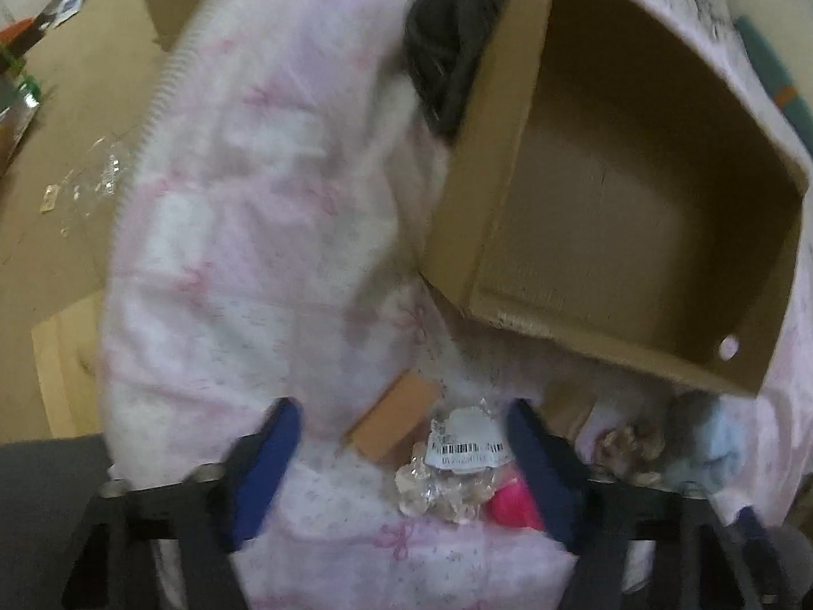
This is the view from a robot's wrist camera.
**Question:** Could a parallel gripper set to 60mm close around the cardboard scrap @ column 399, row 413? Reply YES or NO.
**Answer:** YES

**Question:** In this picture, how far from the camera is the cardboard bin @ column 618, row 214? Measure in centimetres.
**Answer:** Approximately 22.2cm

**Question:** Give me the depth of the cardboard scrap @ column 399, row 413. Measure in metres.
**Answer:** Approximately 0.179m

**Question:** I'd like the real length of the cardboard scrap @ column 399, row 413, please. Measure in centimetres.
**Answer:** Approximately 5.3cm

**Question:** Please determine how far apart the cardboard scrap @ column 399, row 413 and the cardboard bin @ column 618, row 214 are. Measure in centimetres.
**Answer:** Approximately 21.0cm

